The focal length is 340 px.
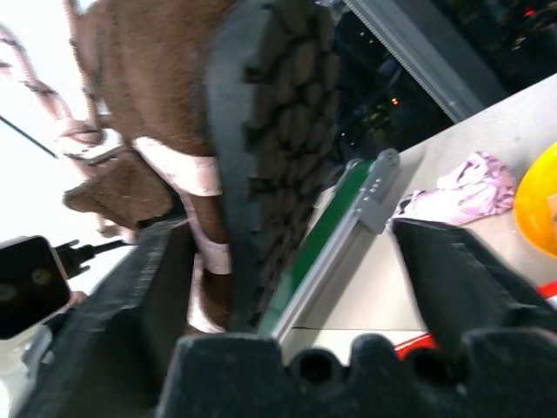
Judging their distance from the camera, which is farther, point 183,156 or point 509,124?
point 509,124

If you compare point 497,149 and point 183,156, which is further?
point 497,149

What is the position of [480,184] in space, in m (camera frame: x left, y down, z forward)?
(-0.228, -0.025, 0.381)

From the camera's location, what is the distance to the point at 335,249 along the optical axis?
1.666ft

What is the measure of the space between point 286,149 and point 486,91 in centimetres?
88.1

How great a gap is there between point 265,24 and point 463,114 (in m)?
0.885

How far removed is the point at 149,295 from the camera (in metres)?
0.068

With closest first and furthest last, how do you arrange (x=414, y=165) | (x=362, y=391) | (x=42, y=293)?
(x=362, y=391) < (x=42, y=293) < (x=414, y=165)

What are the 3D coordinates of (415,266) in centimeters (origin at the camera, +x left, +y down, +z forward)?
(-3.9, 1.7, 9.6)

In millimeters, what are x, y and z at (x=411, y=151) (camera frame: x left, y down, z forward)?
(-268, -109, 681)

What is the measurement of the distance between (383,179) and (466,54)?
0.436 m

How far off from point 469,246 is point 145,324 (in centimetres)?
6.9

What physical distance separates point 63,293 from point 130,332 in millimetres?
130

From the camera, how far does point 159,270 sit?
2.88 inches

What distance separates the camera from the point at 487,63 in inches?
30.09

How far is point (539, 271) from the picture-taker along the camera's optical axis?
0.315 m

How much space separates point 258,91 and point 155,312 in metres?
0.051

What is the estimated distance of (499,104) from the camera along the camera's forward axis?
0.525 m

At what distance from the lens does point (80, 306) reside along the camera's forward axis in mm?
66

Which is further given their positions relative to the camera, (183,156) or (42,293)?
(42,293)

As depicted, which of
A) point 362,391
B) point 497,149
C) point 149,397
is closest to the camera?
point 362,391

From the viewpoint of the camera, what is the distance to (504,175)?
38.4 cm

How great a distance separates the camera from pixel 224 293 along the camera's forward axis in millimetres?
108
